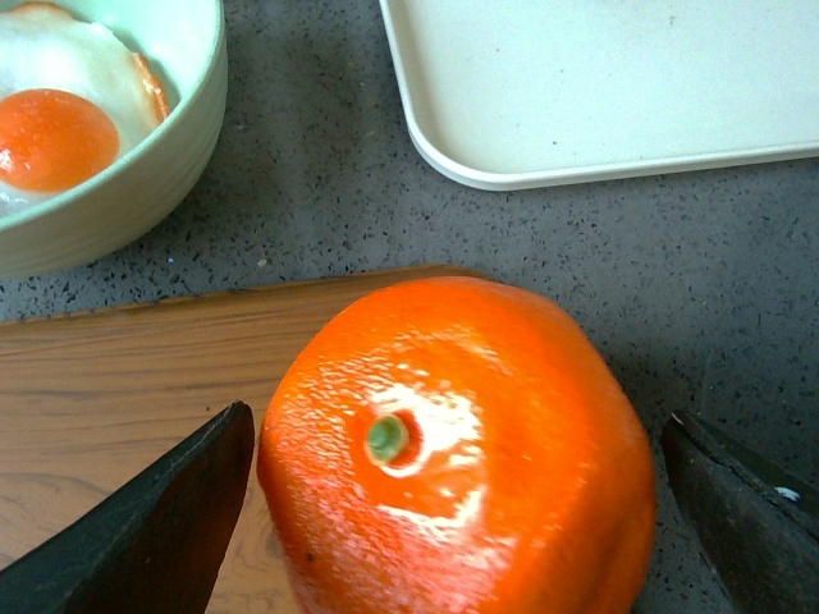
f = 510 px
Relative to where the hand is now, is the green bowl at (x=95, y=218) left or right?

Left

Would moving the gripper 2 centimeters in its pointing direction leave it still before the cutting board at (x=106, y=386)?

Yes

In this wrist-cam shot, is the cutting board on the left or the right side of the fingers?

Left

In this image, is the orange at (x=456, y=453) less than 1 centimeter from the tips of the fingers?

No

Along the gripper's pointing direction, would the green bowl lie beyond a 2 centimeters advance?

Yes

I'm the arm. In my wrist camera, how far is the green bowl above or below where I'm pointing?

2.8 centimeters up

